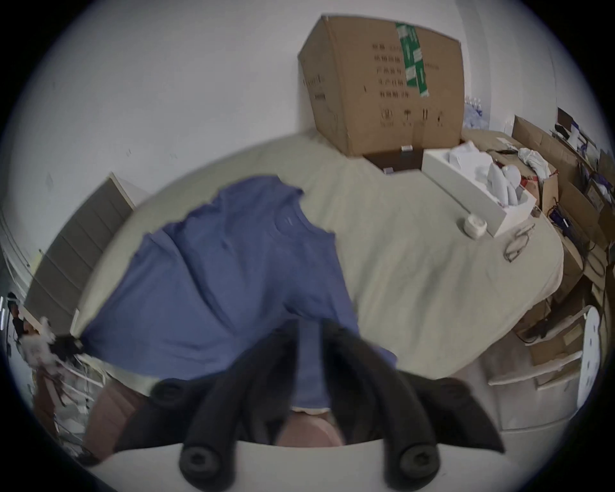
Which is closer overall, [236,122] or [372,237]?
[372,237]

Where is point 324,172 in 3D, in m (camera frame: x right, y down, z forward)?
(0.050, -0.213, 0.495)

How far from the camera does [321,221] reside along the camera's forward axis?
1.161 feet

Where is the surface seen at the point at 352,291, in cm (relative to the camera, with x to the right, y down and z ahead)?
(6.3, 6.3, 24.4)

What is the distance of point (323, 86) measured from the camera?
50.9 centimetres

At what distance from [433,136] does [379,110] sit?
0.857 feet

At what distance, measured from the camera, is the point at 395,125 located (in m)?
0.470

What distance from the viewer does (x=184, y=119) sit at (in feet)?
2.457

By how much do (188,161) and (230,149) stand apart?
0.302 m

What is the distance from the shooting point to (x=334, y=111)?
521 mm

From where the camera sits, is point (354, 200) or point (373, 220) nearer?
point (373, 220)

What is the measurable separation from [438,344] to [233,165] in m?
0.936

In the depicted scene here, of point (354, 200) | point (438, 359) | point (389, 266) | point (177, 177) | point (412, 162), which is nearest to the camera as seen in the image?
point (438, 359)

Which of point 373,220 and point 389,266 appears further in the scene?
point 373,220

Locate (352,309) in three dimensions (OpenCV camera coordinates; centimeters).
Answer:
(6.0, 8.3, 22.5)

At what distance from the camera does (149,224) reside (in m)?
0.601

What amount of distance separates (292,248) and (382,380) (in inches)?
10.42

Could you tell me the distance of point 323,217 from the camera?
36.1 cm

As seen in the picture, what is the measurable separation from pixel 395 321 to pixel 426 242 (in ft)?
0.501

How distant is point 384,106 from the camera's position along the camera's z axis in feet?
1.390

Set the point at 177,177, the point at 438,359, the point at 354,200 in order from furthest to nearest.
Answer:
the point at 177,177
the point at 354,200
the point at 438,359

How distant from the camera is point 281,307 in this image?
23.7cm

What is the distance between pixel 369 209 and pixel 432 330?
9.91 inches
